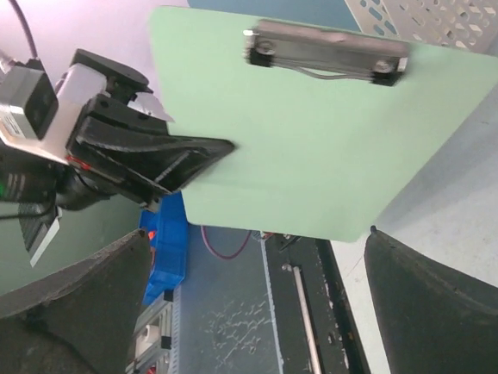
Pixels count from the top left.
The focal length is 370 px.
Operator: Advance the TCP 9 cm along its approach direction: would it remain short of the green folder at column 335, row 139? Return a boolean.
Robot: True
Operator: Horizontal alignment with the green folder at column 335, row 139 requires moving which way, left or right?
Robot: Should be right.
